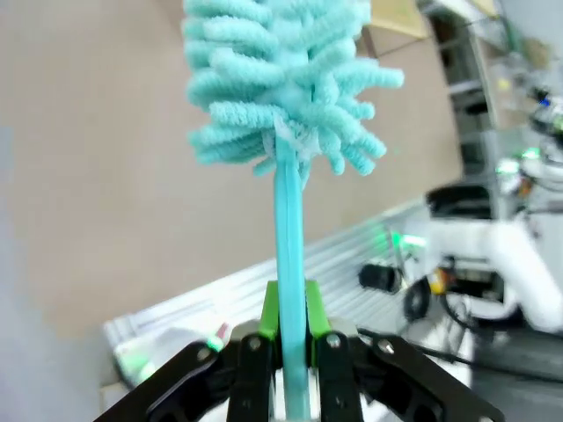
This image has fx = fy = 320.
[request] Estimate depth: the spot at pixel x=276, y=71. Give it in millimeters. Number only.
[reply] 107
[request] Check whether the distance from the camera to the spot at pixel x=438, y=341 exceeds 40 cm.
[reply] yes
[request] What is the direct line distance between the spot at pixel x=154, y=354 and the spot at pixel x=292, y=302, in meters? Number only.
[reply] 0.540
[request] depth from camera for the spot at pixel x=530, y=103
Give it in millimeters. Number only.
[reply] 2007
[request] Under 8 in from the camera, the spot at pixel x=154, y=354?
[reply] no
